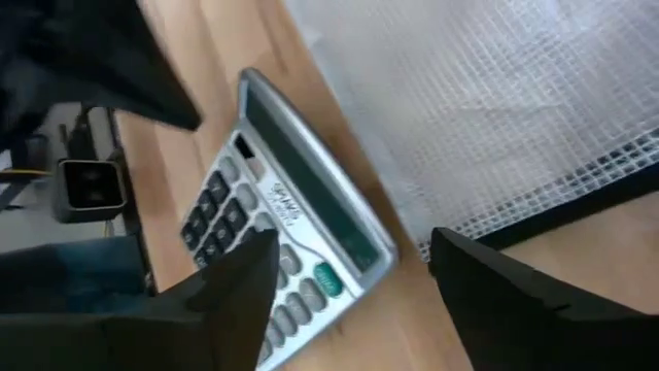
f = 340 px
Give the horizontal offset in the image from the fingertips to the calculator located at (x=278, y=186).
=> 3.5 cm to the left
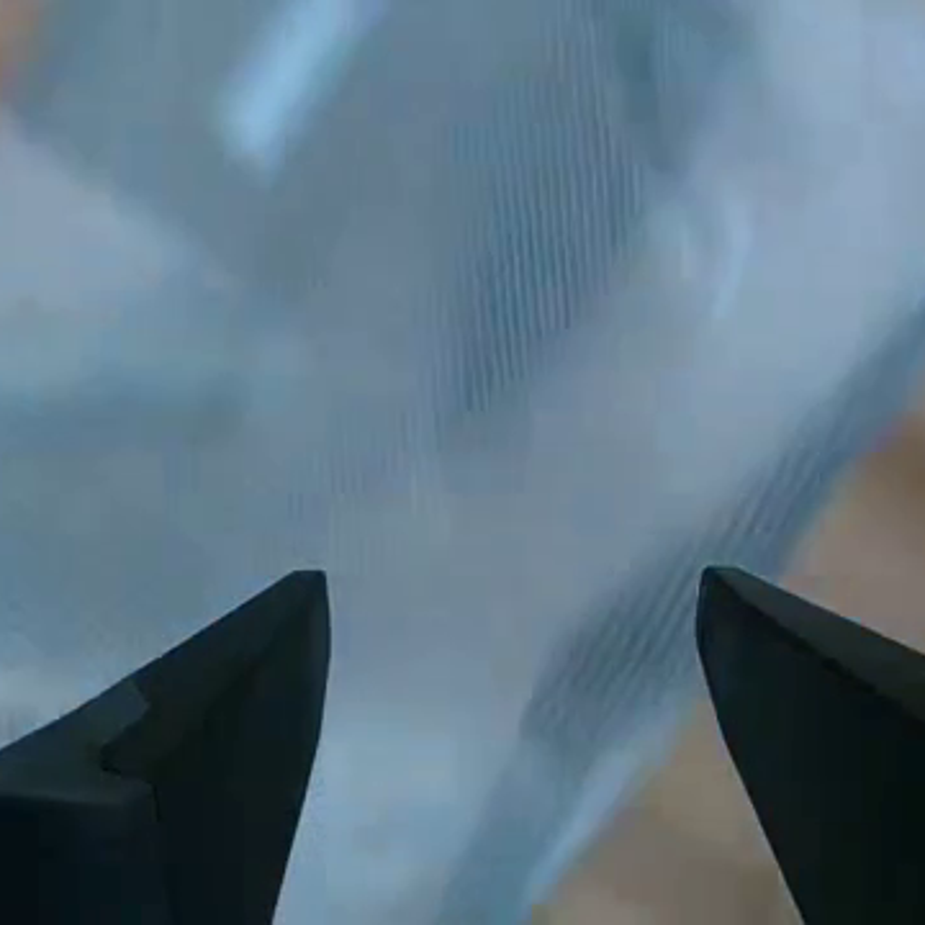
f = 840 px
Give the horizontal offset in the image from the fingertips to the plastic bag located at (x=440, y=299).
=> 1.2 cm to the left
